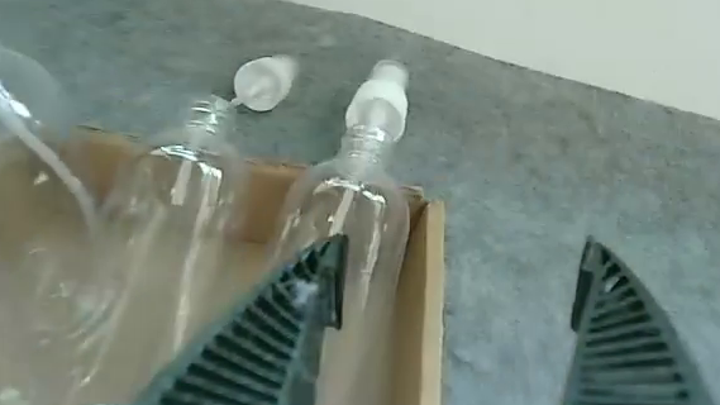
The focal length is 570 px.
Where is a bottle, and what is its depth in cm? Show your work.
Pixel: (170, 206)
Opposite edges: (108, 244), (216, 269)
Apparent size = √((216 - 108)² + (269 - 244)²) = 111 px
True size ≈ 3.9 cm
Depth = focal length · true size / apparent size = 570 · 3.9 / 111 = 20.0 cm
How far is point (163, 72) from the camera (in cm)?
29.3
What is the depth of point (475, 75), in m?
0.346
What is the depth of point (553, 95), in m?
0.346
